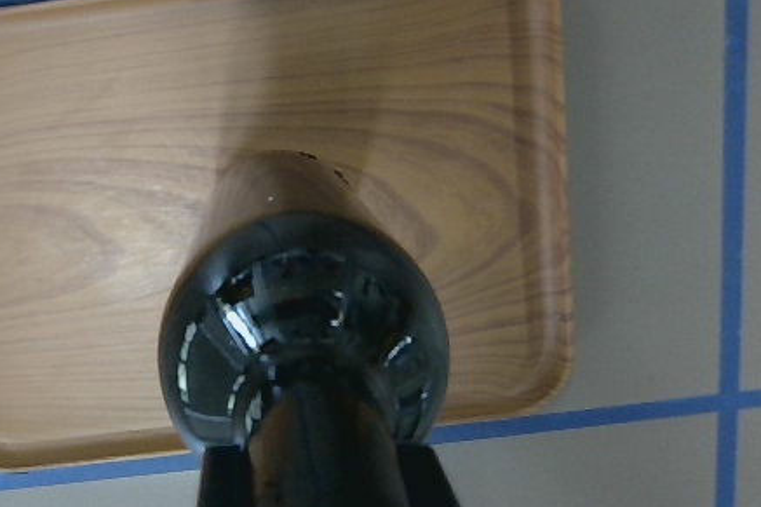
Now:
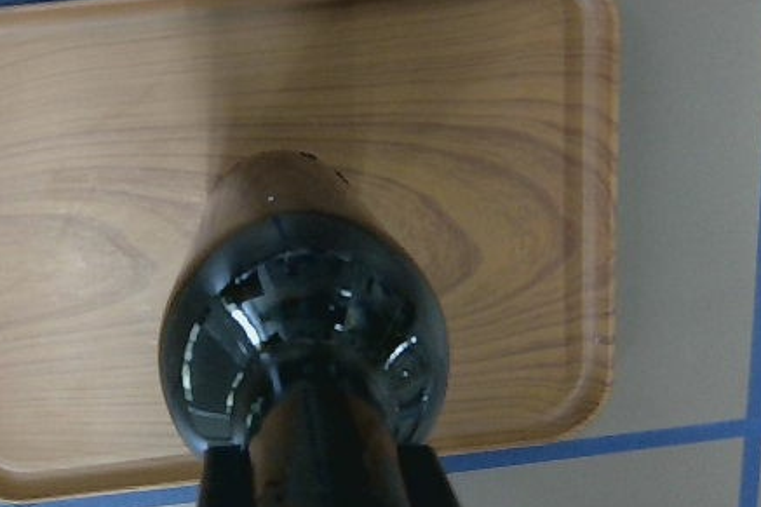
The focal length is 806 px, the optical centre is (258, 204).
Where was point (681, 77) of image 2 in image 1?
[633, 55]
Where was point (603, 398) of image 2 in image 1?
[564, 373]
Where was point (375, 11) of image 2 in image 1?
[319, 2]
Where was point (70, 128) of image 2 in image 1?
[36, 123]
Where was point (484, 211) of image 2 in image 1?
[438, 193]
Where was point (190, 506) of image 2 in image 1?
[170, 475]
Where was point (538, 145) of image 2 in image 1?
[488, 127]
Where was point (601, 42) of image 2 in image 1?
[546, 24]
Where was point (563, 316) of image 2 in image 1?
[522, 294]
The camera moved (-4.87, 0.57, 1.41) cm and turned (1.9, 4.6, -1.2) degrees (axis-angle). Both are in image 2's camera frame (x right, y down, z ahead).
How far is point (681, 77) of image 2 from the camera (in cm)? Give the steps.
Match in image 1: (633, 55)
Lens distortion: small
With the camera's turn undone = (633, 55) rotated by (-1.9, -4.6, 1.2) degrees = (558, 94)
Shift in x = 558 - 681 = -123 px
Pixels from centre = 558 - 258 = 300 px
Depth = (focal length × move right - pixels from centre × move ahead) / shift = (806 × (-4.87) - 300 × 1.41) / (-123) = (-3925.22 - 423) / (-123) = -4348.22 / (-123) = 35.4 cm
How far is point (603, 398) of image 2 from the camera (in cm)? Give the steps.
Match in image 1: (564, 373)
Lens distortion: small
With the camera's turn undone = (564, 373) rotated by (-1.9, -4.6, 1.2) degrees = (490, 402)
Shift in x = 490 - 603 = -113 px
Pixels from centre = 490 - 258 = 232 px
Depth = (focal length × move right - pixels from centre × move ahead) / shift = (806 × (-4.87) - 232 × 1.41) / (-113) = (-3925.22 - 327.12) / (-113) = -4252.34 / (-113) = 37.6 cm
